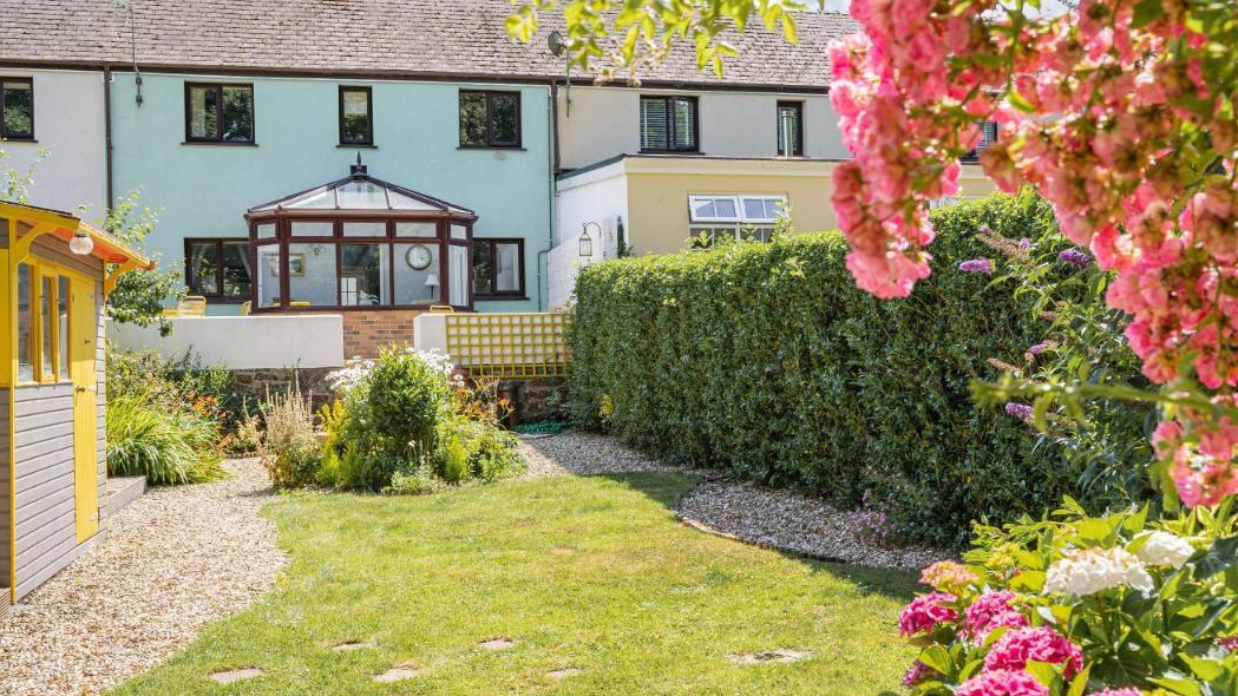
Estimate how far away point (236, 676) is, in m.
5.645
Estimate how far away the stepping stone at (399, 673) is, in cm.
559.8
